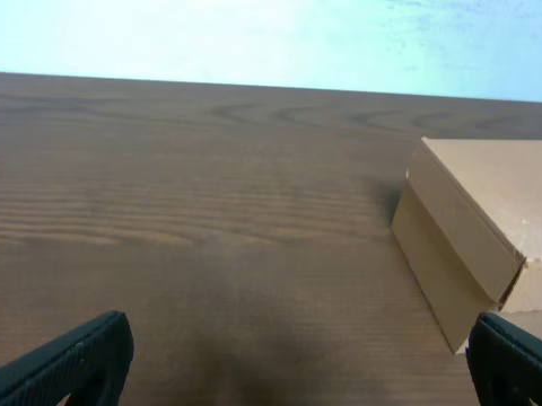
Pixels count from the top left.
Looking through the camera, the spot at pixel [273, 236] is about 0.34 m away.
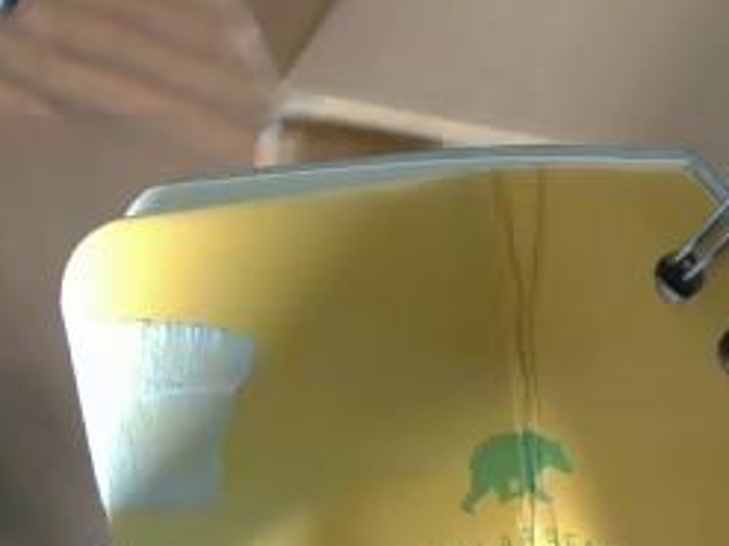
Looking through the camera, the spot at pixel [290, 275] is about 0.08 m away.
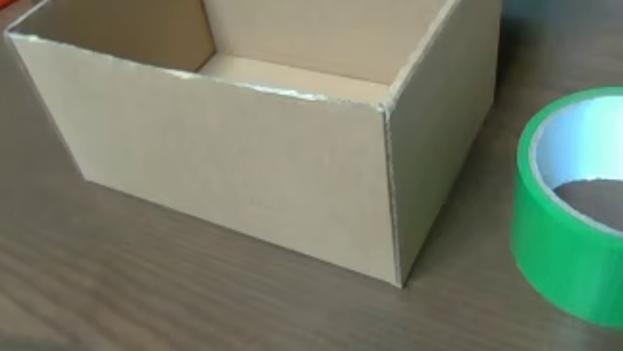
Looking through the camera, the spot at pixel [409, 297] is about 0.26 m away.
